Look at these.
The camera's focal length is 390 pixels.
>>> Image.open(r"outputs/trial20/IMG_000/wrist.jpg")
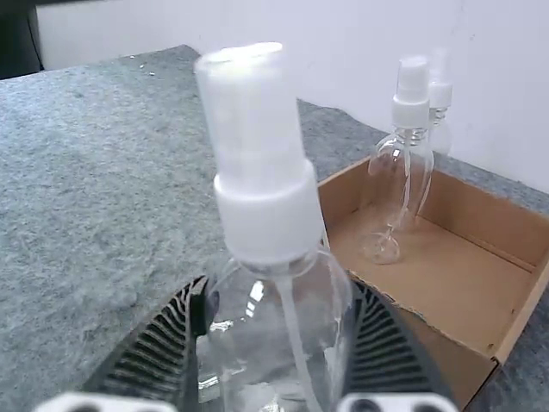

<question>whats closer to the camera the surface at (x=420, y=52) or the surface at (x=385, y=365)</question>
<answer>Looks like the surface at (x=385, y=365).</answer>
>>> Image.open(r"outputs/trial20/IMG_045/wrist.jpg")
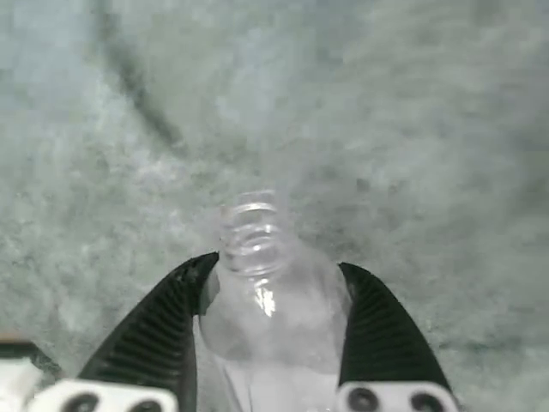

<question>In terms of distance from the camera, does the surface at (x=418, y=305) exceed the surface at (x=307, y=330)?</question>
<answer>yes</answer>
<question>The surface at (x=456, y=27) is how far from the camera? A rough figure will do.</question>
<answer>Its depth is about 10 centimetres.</answer>
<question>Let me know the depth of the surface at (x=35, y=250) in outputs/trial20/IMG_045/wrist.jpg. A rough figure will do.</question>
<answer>It's about 14 centimetres away.</answer>
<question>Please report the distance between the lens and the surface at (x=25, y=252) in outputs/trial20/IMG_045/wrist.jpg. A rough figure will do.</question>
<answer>Around 14 centimetres.</answer>
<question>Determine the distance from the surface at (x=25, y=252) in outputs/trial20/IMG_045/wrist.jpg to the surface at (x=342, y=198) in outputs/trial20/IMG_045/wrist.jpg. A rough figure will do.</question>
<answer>About 11 centimetres.</answer>
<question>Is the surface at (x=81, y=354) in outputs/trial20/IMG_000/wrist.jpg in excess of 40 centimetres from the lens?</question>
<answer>no</answer>
